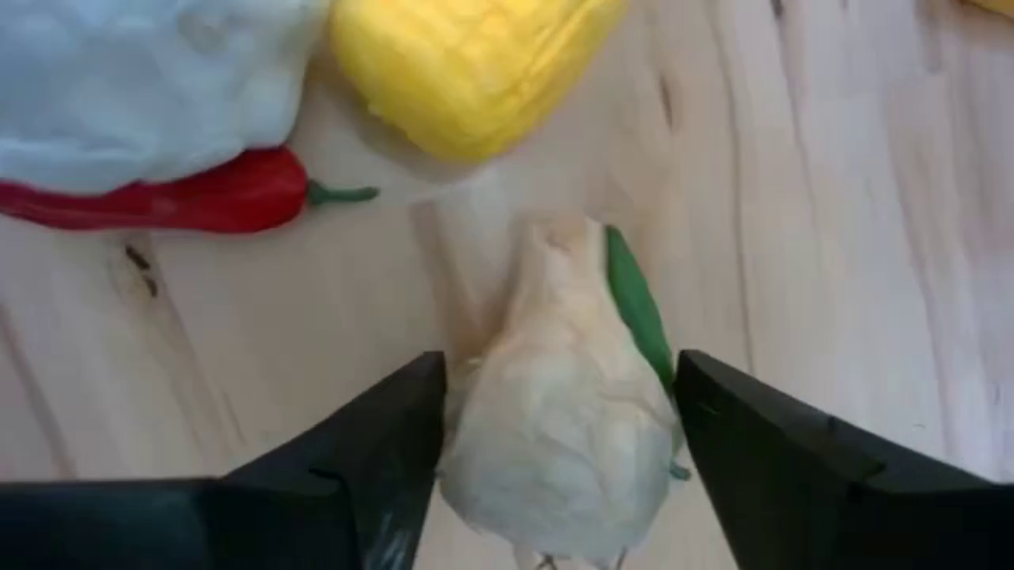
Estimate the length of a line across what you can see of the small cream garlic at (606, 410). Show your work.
Physical size ≈ 4.0 cm
Edges: (482, 355), (681, 444)
Size in pixels = √((681 - 482)² + (444 - 355)²) = 218 px
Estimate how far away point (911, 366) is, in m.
0.148
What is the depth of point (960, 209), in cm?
14.9
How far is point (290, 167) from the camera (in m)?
0.096
